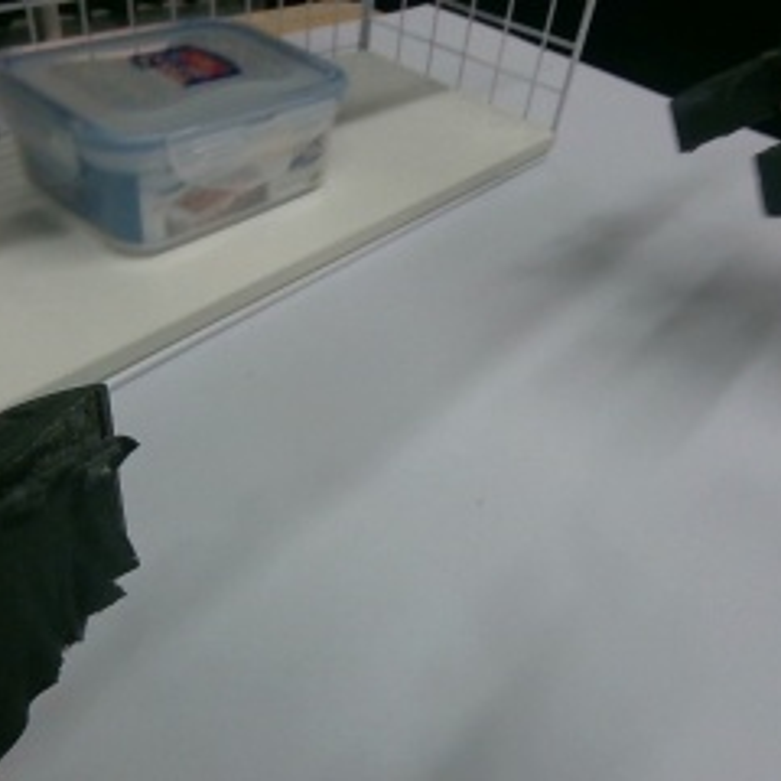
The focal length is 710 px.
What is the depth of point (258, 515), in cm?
21.4
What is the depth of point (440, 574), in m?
0.209
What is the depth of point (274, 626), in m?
0.189
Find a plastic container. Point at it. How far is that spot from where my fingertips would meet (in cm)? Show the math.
Where the fingertips would meet: at (460, 437), depth ≈ 11.4 cm
Plastic container: at (167, 118), depth ≈ 25.4 cm
Ahead = object depth - fingertip depth = 25.4 - 11.4 = 14.0 cm
Right of the fingertips ≈ -9.4 cm
Down from the fingertips ≈ -10.6 cm
Distance = √(ahead² + right² + down²) = √(14.0² + (-9.4)² + (-10.6)²) = 19.9 cm
